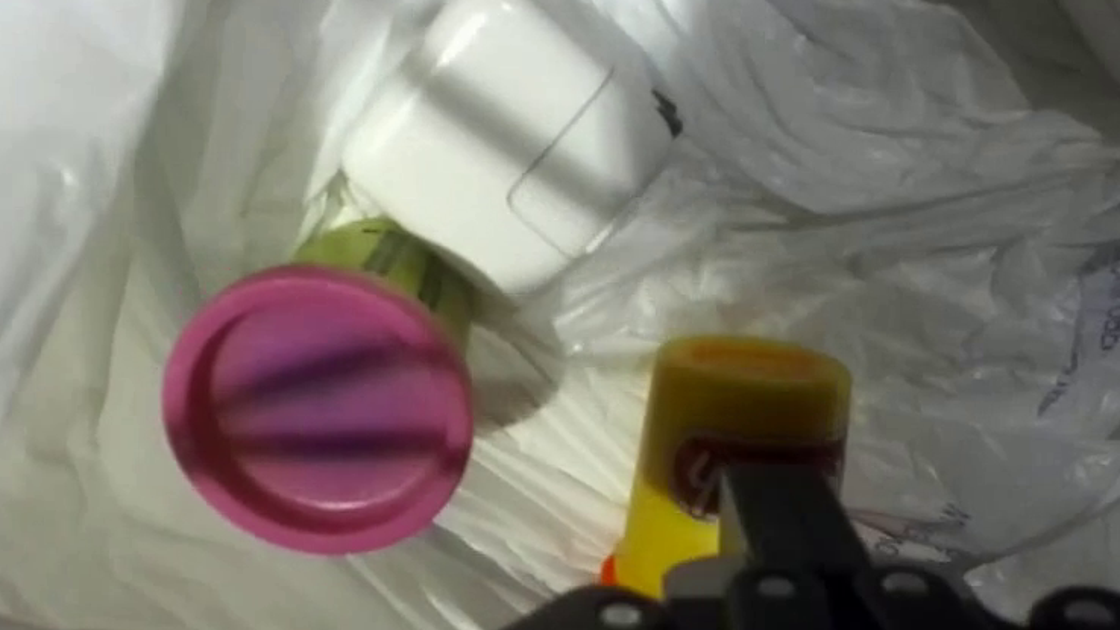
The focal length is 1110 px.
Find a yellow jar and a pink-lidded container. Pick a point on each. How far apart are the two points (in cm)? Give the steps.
Yellow jar: pixel (748, 392), depth ~ 18.0 cm
Pink-lidded container: pixel (317, 377), depth ~ 17.8 cm
Offset in the image plane ~ 6.9 cm
Depth offset = 18.0 - 17.8 = 0.2 cm
Straight-line distance = sqrt(offset in the image plane**2 + depth offset**2) = sqrt(6.9**2 + 0.2**2) = 6.9 cm
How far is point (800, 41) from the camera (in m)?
0.201
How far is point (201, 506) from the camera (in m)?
0.204
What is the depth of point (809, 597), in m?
0.125
